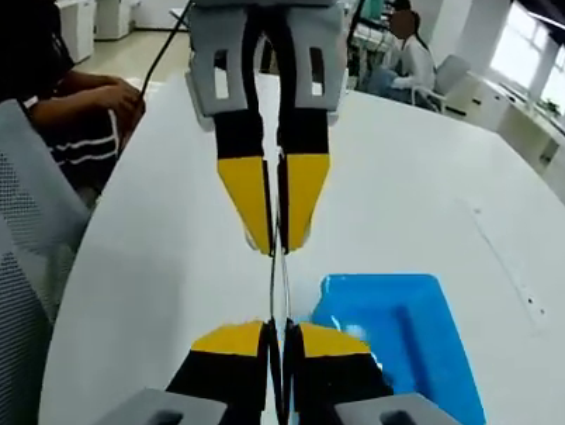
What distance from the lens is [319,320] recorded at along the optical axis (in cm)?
25.1

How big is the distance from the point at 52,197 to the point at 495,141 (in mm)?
1216

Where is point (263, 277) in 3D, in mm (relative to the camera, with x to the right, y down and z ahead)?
(-19, 65, 292)

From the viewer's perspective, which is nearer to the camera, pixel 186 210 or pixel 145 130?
pixel 186 210

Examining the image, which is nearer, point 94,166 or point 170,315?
point 170,315

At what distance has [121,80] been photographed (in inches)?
29.90

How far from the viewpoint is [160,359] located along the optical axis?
0.208m

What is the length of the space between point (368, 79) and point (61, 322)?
7.820 ft

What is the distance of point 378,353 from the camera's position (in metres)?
0.249

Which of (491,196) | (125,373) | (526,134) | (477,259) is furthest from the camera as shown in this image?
(526,134)

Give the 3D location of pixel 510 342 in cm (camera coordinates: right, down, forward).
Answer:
(29.2, 17.5, 27.3)

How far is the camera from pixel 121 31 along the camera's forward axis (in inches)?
121.05

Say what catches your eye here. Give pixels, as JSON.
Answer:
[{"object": "tweezers", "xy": [274, 283]}]

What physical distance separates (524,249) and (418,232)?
0.269 m

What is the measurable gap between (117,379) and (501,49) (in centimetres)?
528.2

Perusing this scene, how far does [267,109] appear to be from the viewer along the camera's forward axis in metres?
0.578

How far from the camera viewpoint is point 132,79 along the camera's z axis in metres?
2.217

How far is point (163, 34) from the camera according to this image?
354.1 centimetres
